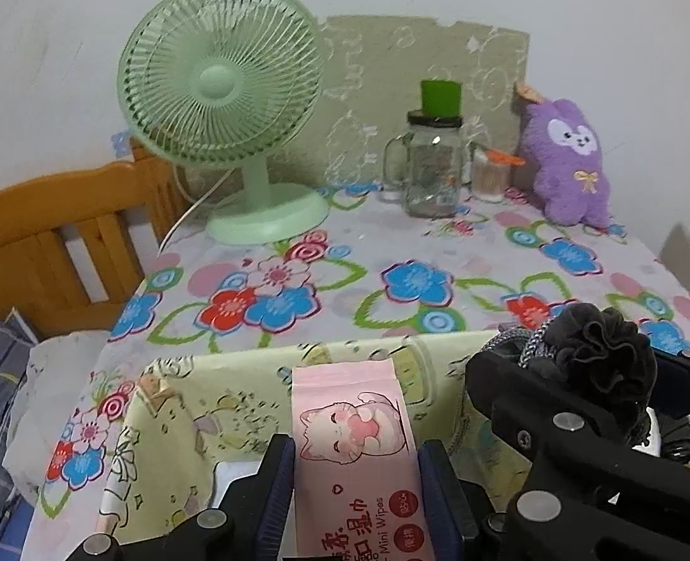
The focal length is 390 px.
Prompt: The open yellow box near (197, 410) vs the pink wipes pack near (365, 487): how much deeper into the scene is the first? (Unit: cm)
Response: 8.9

Prompt: Measure how far the table near (413, 258) and the open yellow box near (197, 410) are from each other. (Unit: cm)
Response: 30.2

Prompt: How far is the spot at pixel (652, 448) from where the picture was taken? (Unit: cm)
Response: 16.7

Prompt: Of the two, the spot at pixel (318, 330) and the table near (413, 258), which is closest to the camera?
Response: spot at pixel (318, 330)

Prompt: The spot at pixel (85, 433) or the spot at pixel (527, 191): which one is farther away from the camera?
Response: spot at pixel (527, 191)

